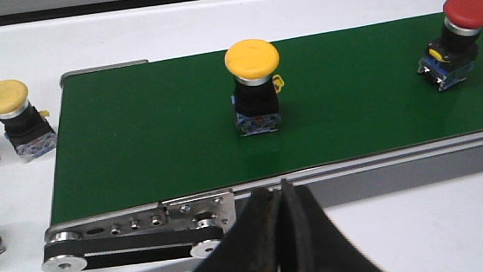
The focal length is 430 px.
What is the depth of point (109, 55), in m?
0.51
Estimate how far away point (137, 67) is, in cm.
40.0
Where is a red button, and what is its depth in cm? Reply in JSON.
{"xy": [470, 11], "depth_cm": 32.9}
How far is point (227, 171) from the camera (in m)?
0.33
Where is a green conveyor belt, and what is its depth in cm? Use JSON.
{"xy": [149, 134], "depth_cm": 35.0}
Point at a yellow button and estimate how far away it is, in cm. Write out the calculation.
Location: (251, 59)
Endpoints: (224, 59), (279, 59)
Apparent size = 279 − 224 = 55 px
Physical size ≈ 3.8 cm
Distance from the camera = focal length × physical size / apparent size = 430 × 3.8 / 55 = 29.7 cm
